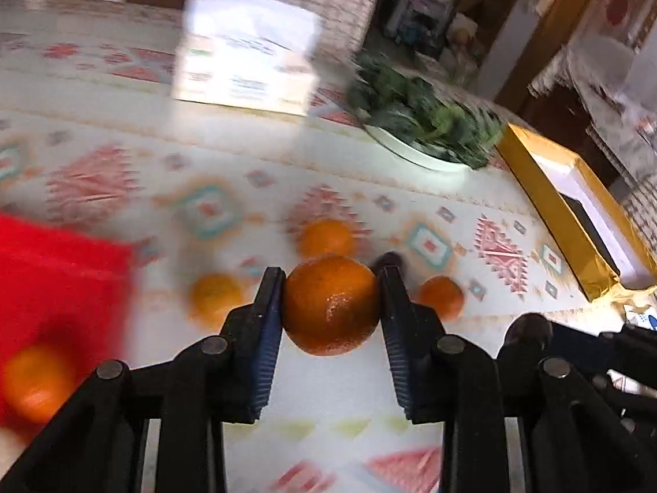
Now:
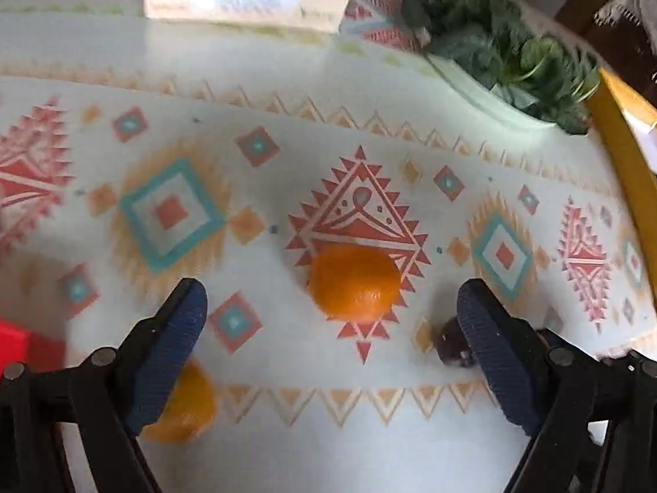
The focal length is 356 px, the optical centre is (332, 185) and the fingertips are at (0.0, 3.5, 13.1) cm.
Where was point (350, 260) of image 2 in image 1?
[324, 241]
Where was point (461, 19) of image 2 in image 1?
[389, 99]
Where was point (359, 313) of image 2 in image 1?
[333, 268]
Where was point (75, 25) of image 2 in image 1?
[119, 95]
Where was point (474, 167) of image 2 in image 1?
[402, 195]
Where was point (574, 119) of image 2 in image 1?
[477, 158]
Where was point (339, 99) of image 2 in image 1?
[309, 155]
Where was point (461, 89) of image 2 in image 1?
[390, 147]
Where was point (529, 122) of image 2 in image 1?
[443, 166]
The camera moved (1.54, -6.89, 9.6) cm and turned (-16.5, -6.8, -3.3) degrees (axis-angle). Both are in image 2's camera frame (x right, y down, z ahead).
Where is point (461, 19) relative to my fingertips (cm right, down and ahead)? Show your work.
Match in image 1: (389, 99)
Lens distortion: too large to triangulate
Depth ≈ 24.5 cm
Right of the camera ≈ 10.1 cm
Down from the camera ≈ -13.1 cm
Offset = (right, down, depth) − fingertips = (10.1, -13.1, 24.5) − (0.0, 3.5, 13.1) = (10.1, -16.6, 11.4) cm
If I closed now, would that point be between the fingertips? no
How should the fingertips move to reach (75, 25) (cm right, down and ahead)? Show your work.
Match in image 1: (119, 95)
Lens distortion: too large to triangulate
Depth ≈ 18.4 cm
Right of the camera ≈ -18.2 cm
Down from the camera ≈ -11.4 cm
Offset = (right, down, depth) − fingertips = (-18.2, -11.4, 18.4) − (0.0, 3.5, 13.1) = (-18.2, -14.9, 5.3) cm
If I closed now, would that point be between the fingertips? no
